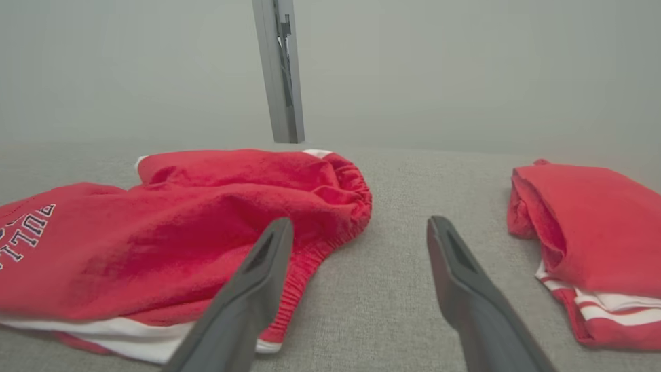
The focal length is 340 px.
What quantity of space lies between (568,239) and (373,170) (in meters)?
0.206

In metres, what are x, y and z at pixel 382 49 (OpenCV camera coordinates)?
(0.100, -0.260, 0.643)

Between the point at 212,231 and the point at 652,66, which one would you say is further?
the point at 652,66

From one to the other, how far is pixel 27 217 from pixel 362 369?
0.246 m

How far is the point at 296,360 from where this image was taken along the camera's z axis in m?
0.182

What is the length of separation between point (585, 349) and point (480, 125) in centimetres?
56.8

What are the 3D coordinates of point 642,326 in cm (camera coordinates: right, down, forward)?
(18.4, 8.3, 17.6)

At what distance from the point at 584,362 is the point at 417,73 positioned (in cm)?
57.6

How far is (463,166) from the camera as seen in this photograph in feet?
1.265

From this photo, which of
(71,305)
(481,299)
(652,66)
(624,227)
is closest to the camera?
(481,299)

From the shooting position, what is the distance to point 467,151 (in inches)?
27.72

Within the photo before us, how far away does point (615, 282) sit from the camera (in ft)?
0.641

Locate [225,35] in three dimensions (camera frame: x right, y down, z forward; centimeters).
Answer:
(-20.4, -29.3, 67.7)

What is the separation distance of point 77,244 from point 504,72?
2.229ft

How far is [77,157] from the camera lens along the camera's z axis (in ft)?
1.452

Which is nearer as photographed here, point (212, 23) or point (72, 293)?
point (72, 293)

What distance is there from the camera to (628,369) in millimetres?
165

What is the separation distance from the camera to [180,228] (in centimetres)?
20.9

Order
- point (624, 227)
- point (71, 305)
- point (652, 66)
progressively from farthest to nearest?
point (652, 66)
point (624, 227)
point (71, 305)

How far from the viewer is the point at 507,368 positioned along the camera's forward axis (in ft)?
0.191

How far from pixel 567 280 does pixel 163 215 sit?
0.259 m

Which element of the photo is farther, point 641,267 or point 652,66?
point 652,66

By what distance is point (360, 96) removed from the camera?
69.6 cm
